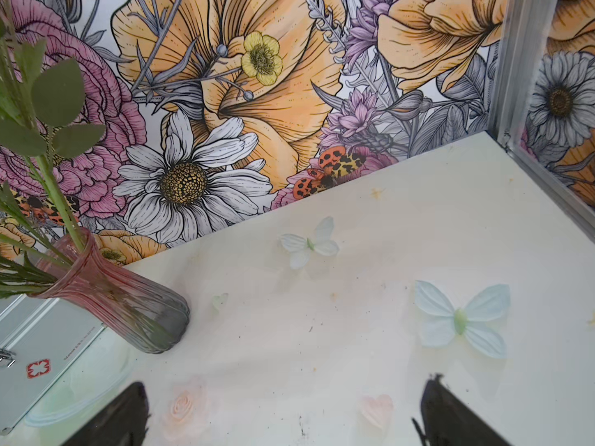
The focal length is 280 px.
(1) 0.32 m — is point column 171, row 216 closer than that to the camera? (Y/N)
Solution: N
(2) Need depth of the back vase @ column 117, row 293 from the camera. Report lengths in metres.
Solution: Looks like 0.377 m.
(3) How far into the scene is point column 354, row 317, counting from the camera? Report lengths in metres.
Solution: It's about 0.380 m away.
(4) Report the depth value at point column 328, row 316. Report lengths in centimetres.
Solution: Roughly 39.3 cm.
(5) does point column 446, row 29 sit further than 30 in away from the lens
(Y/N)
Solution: N
